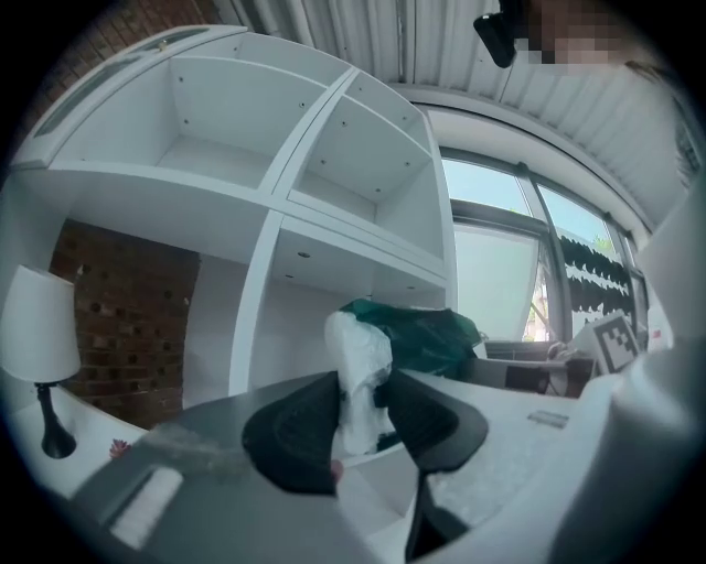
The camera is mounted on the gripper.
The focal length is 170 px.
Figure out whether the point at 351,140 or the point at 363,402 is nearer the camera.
point at 363,402
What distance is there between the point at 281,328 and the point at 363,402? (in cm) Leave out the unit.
28.8
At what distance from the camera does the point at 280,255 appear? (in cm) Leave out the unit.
19.7
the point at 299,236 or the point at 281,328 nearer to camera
point at 299,236
